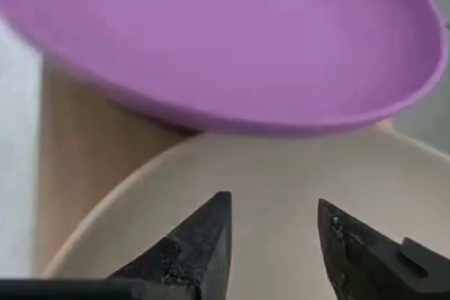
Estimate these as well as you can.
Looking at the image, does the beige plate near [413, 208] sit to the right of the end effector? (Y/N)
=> Y
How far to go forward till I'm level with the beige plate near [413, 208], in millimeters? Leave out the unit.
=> 68
